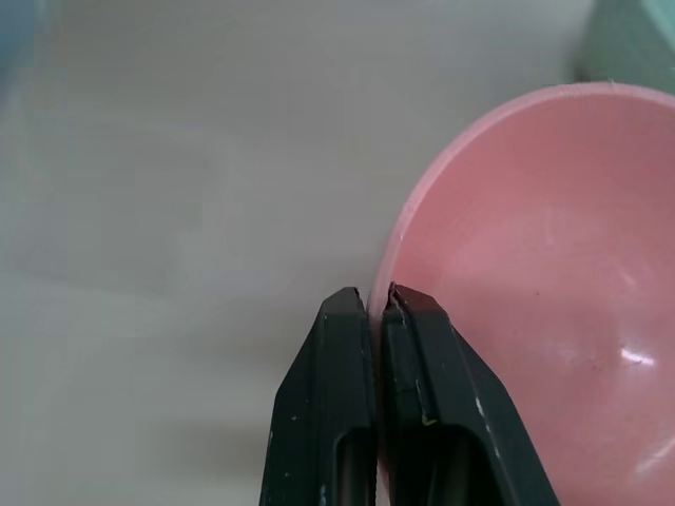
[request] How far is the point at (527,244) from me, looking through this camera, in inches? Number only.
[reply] 4.8
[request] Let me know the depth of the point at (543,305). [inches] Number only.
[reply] 5.0
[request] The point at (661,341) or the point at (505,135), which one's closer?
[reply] point at (505,135)
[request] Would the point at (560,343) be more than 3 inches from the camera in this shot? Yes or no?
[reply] Yes.
